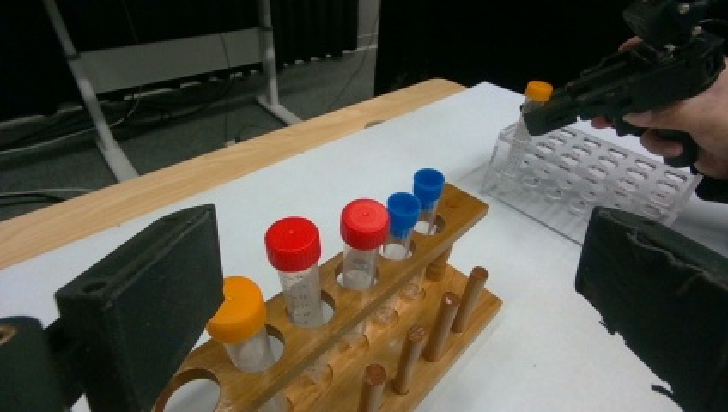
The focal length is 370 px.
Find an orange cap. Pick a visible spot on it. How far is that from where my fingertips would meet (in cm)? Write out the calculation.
Where the fingertips would meet: pixel (395, 231), depth ≈ 11.4 cm
Orange cap: pixel (236, 321), depth ≈ 12.3 cm
Forward = object depth - fingertip depth = 12.3 - 11.4 = 0.9 cm
Right of the fingertips ≈ -5.2 cm
Down from the fingertips ≈ 3.1 cm
Total distance = √(forward² + right² + down²) = √(0.9² + (-5.2)² + 3.1²) = 6.1 cm
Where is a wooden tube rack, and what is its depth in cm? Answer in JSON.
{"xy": [249, 390], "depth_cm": 14.3}
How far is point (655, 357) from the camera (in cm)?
6.8
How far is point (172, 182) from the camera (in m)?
0.41
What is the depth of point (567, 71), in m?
1.00
